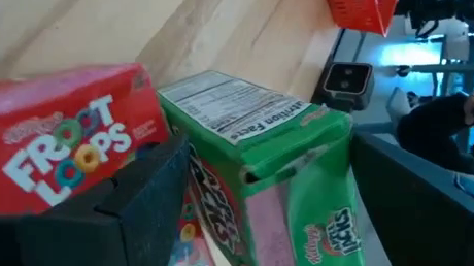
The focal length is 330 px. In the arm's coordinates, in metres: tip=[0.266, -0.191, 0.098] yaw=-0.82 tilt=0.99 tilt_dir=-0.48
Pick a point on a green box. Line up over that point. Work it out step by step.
Green box: pixel (264, 154)
Where the gripper would land: (267, 144)
Gap right in the picture ~ -0.013 m
Gap up in the picture ~ 0.000 m
Picture right, in the arm's axes = (cos(yaw), sin(yaw)) = (cos(-0.82), sin(-0.82)) = (0.682, -0.731)
Picture up, in the arm's axes = (-sin(yaw), cos(yaw)) = (0.731, 0.682)
Move = gap right * picture right + gap up * picture up = -0.013 * (0.682, -0.731) + 0.000 * (0.731, 0.682) = (-0.009, 0.010) m
Goal = tip + move = (0.266, -0.191) + (-0.009, 0.010) = (0.257, -0.181) m
Length of the move = sqrt((-0.009)**2 + 0.010**2) = 0.013 m
Already lined up (within 0.02 m)? 0.013 < 0.02, so yes
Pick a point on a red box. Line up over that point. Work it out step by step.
Red box: pixel (38, 150)
Where the gripper would land: (267, 144)
Gap right in the picture ~ -0.042 m
Gap up in the picture ~ -0.003 m
Picture right, in the arm's axes = (cos(yaw), sin(yaw)) = (cos(-0.82), sin(-0.82)) = (0.682, -0.731)
Picture up, in the arm's axes = (-sin(yaw), cos(yaw)) = (0.731, 0.682)
Move = gap right * picture right + gap up * picture up = -0.042 * (0.682, -0.731) + (-0.003) * (0.731, 0.682) = (-0.031, 0.029) m
Goal = tip + move = (0.266, -0.191) + (-0.031, 0.029) = (0.235, -0.162) m
Length of the move = sqrt((-0.031)**2 + 0.029**2) = 0.042 m
Already lined up (within 0.02 m)? 0.042 >= 0.02, so no
